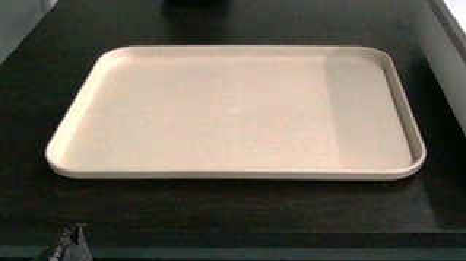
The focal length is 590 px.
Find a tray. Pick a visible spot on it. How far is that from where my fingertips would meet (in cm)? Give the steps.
Where the fingertips would meet: at (323, 238), depth ~ 10.0 cm
Tray: at (237, 111), depth ~ 53.4 cm
Forward = object depth - fingertip depth = 53.4 - 10.0 = 43.4 cm
Right of the fingertips ~ -4.0 cm
Down from the fingertips ~ -1.8 cm
Total distance = sqrt(forward**2 + right**2 + down**2) = sqrt(43.4**2 + (-4.0)**2 + (-1.8)**2) = 43.6 cm
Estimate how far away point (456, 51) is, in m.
0.487
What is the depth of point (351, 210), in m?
0.418
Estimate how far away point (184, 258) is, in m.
0.413
